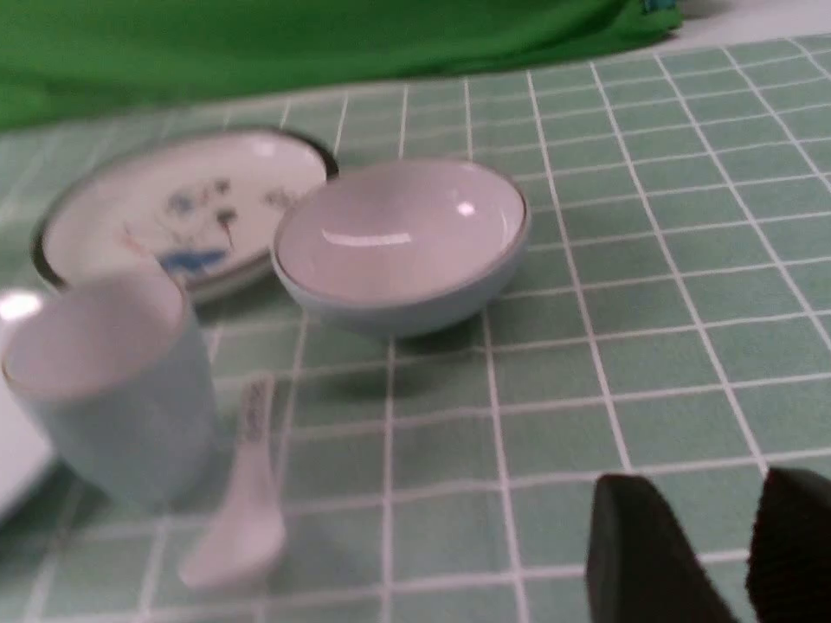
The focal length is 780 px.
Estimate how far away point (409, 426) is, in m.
0.351
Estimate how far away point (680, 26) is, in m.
0.645
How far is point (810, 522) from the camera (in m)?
0.096
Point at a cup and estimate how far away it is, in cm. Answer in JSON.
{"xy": [105, 356], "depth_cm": 33.7}
